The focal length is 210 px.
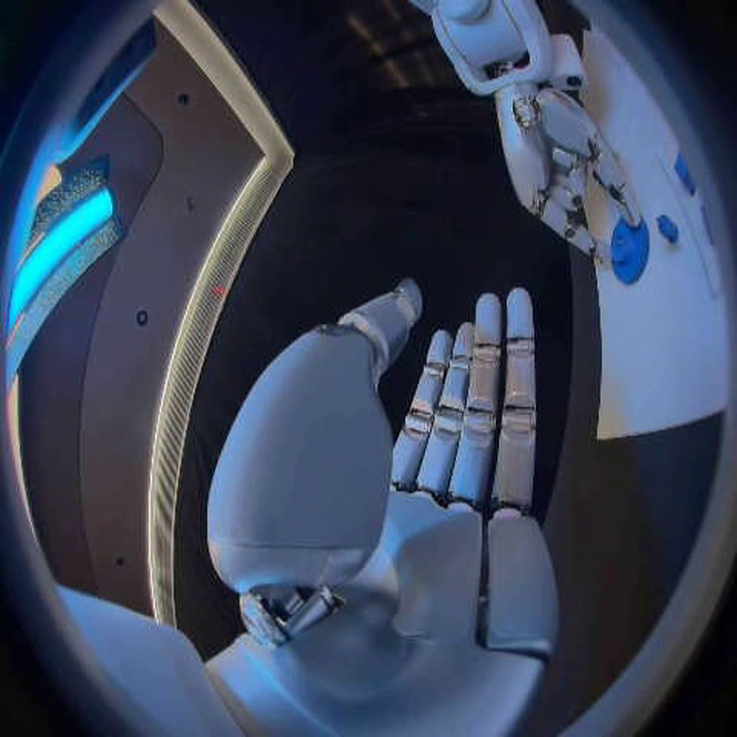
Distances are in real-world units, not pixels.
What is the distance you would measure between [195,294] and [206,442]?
678 millimetres

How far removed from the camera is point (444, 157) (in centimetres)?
73.1

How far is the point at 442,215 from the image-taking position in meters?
0.650

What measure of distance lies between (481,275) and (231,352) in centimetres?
108.3

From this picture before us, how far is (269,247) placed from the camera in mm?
1017

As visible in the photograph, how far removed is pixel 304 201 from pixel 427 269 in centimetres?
88.9

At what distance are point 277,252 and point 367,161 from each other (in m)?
0.639

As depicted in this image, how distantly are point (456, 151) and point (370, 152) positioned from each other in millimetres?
510

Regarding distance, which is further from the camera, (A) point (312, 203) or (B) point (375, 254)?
(A) point (312, 203)

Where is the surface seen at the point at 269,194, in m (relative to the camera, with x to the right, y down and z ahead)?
(-0.749, -1.017, 1.193)

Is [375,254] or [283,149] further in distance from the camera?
[283,149]

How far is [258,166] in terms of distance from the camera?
1.087 metres

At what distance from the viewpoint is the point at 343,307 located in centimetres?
69.7

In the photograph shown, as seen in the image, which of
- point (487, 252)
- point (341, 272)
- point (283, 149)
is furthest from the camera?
point (283, 149)

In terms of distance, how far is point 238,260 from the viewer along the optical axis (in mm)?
1098

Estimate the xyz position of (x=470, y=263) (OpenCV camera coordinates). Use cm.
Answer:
(30.0, -26.1, 56.5)

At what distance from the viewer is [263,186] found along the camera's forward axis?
114.5cm

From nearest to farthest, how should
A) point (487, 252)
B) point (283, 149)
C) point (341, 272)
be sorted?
point (487, 252) → point (341, 272) → point (283, 149)

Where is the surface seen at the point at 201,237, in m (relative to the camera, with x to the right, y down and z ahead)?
(-1.004, -0.622, 0.878)

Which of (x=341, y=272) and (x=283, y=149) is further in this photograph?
(x=283, y=149)

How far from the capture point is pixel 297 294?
80.2cm

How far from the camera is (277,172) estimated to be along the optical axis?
121.0 cm

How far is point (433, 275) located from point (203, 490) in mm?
1207
